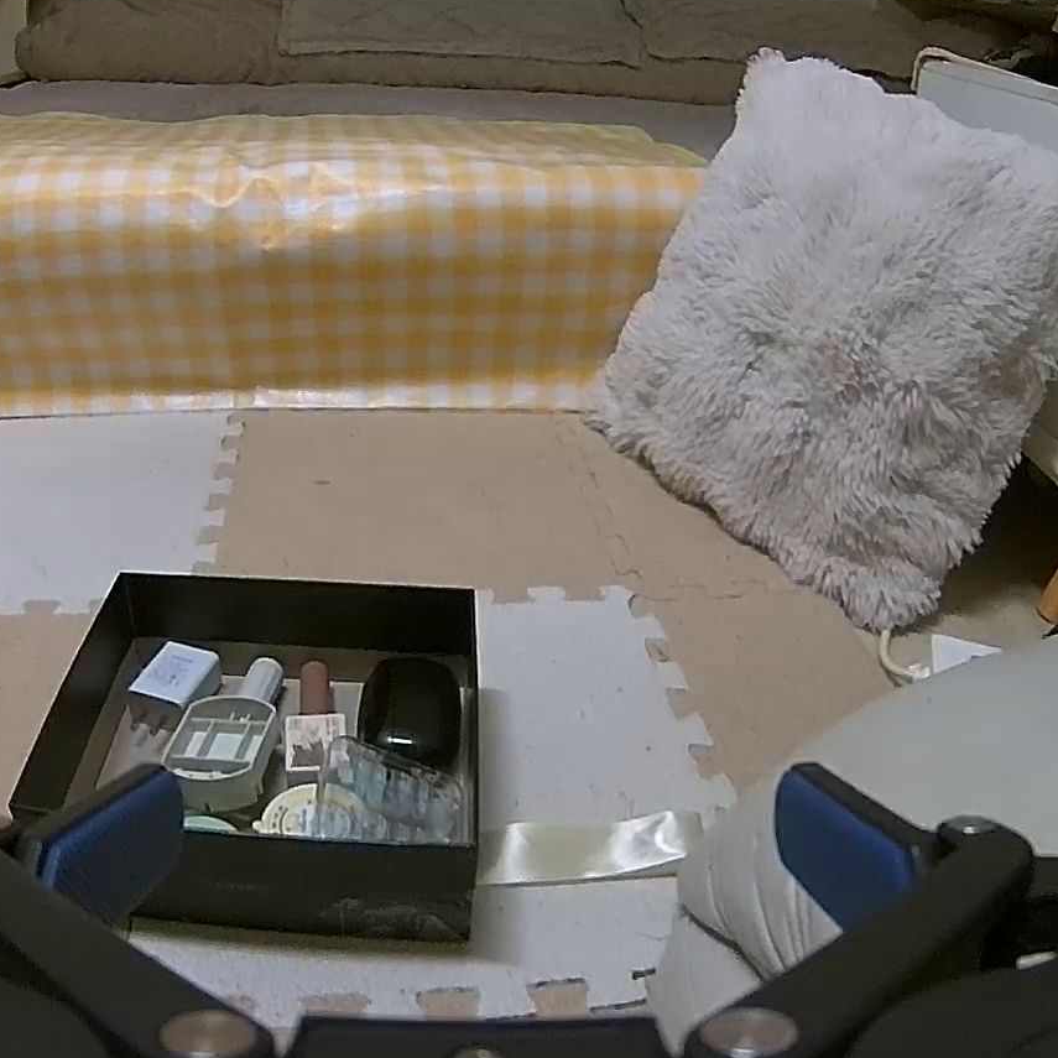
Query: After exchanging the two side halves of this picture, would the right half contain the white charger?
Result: yes
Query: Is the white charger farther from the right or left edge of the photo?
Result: right
